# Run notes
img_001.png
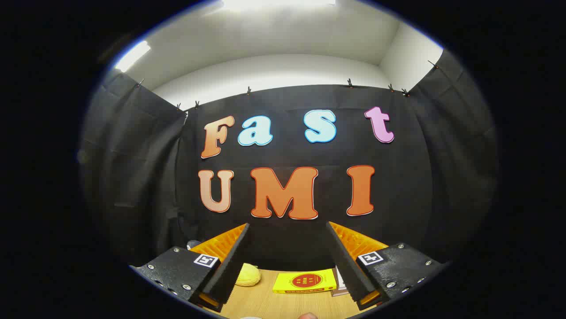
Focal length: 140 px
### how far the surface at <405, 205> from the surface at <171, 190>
About 1610 mm.

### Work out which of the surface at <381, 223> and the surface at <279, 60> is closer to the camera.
The surface at <381, 223> is nearer the lens.

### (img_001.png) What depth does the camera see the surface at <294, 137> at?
About 833 mm from the camera.

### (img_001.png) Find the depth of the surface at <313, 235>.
It's 681 mm away.

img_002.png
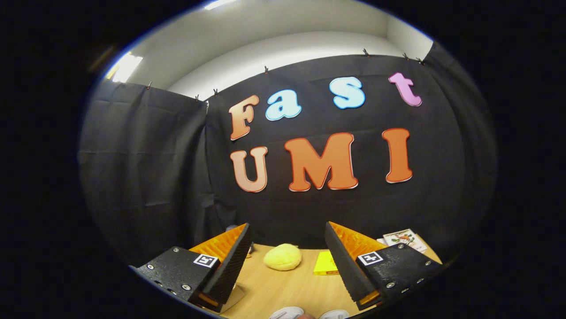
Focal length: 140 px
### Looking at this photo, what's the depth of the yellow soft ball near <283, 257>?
478 mm.

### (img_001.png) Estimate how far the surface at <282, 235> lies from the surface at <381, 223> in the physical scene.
Around 559 mm, point to point.

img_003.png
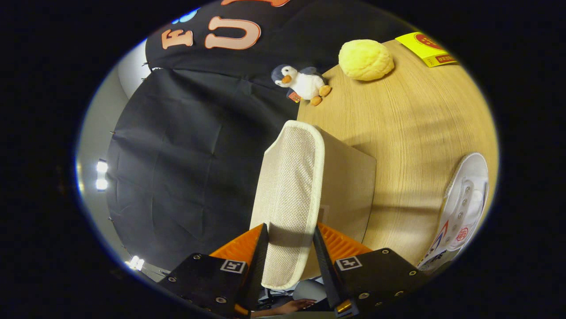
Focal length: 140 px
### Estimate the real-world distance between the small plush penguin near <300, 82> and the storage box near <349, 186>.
Estimated: 432 mm.

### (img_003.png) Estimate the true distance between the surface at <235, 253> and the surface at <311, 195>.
About 87 mm apart.

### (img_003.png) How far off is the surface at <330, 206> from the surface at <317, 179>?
Best guess: 55 mm.

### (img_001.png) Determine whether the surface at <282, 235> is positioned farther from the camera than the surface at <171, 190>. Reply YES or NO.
NO

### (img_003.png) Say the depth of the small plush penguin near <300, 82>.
423 mm.

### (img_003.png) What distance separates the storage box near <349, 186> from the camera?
That's 191 mm.

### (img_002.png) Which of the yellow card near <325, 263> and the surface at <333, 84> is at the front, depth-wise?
The closer one is the yellow card near <325, 263>.

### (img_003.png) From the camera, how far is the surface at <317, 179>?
133 mm from the camera.

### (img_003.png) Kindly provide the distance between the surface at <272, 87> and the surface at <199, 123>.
Approximately 525 mm.

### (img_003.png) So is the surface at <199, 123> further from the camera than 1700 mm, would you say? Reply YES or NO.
NO

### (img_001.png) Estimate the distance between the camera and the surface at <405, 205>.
Roughly 621 mm from the viewpoint.

